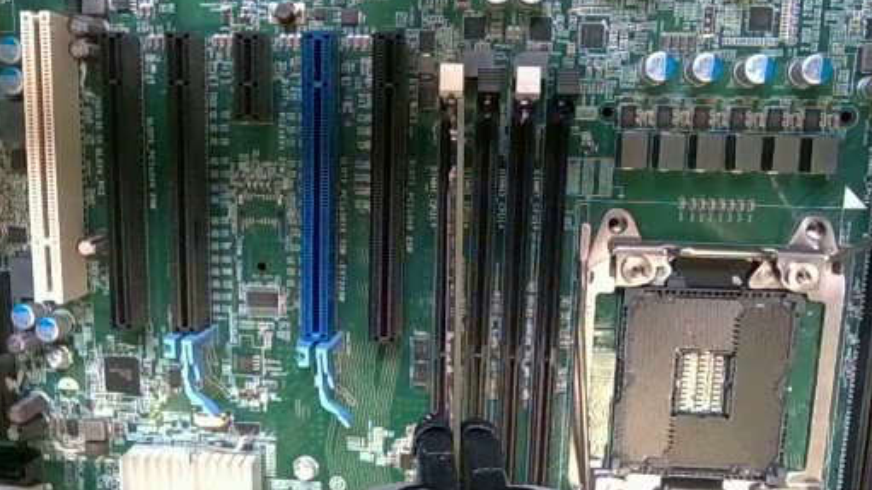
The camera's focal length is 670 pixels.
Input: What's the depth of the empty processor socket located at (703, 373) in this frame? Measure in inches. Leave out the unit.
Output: 7.9
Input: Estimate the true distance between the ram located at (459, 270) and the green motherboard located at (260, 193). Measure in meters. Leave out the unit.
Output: 0.065
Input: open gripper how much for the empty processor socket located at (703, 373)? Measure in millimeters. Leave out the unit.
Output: 49
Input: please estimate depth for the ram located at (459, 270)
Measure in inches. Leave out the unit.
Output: 7.8
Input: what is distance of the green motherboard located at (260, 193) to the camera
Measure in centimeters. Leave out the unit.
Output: 20.7
